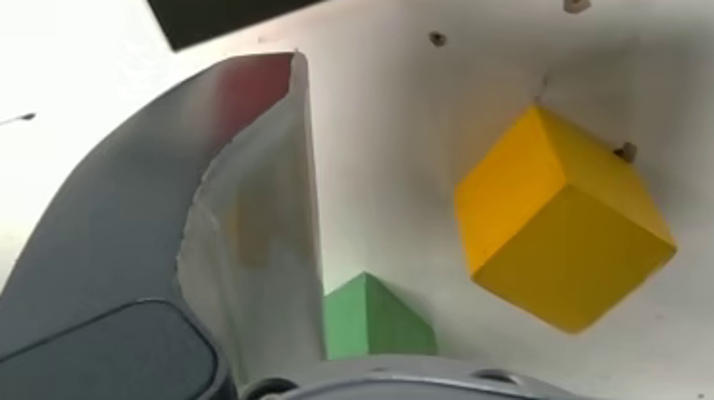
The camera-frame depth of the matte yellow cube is 20 cm.
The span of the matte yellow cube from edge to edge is 5 cm.
